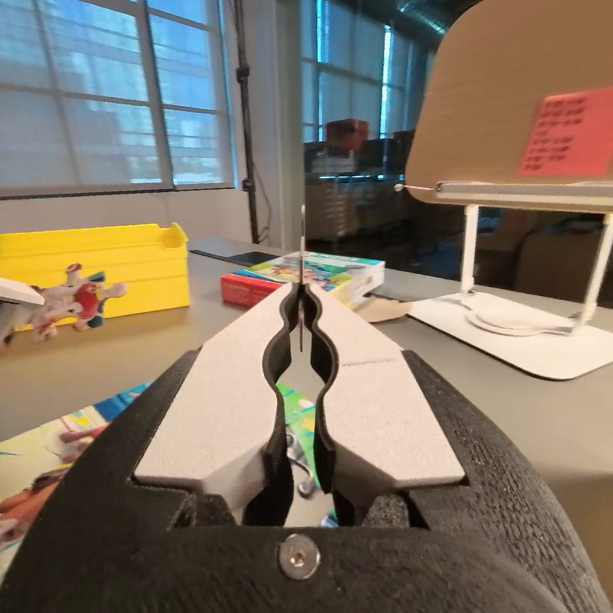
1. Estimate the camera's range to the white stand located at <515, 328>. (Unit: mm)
416 millimeters
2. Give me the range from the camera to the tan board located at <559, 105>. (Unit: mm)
363 millimeters
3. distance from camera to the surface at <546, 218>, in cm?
332.7 centimeters
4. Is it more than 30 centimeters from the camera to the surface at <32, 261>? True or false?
true
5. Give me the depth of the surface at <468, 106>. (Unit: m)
0.438 meters
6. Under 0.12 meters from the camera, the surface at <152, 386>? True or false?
true
